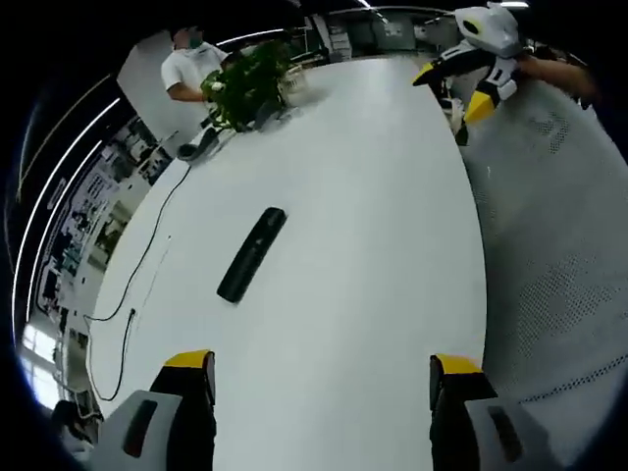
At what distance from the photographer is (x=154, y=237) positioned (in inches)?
17.11

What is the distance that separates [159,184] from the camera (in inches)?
26.29

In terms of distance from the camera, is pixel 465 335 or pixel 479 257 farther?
pixel 479 257

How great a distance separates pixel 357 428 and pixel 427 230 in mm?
237

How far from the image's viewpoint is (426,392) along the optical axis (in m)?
0.15

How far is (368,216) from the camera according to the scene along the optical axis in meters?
0.27

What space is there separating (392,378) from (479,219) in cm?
22.4

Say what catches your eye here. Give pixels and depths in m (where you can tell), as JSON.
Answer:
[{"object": "slim black remote control", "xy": [251, 253], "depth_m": 0.277}, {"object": "black cable", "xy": [129, 282]}, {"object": "potted plant", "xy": [250, 83], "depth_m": 0.460}, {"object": "white shirt", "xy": [191, 69]}, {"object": "white table", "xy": [384, 216], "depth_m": 0.260}]

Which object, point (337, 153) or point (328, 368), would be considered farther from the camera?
point (337, 153)

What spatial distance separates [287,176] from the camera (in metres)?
0.36

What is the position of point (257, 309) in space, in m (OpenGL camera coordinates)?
(-0.083, -0.071, -0.244)

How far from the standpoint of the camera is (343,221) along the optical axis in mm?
274

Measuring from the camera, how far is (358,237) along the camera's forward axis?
10.04 inches

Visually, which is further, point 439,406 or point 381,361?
point 381,361

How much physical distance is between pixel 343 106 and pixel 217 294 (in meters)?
0.56

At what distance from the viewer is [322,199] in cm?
30.5

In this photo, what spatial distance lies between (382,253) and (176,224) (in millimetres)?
480

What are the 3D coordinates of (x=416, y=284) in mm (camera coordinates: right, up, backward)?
(99, -33, -206)
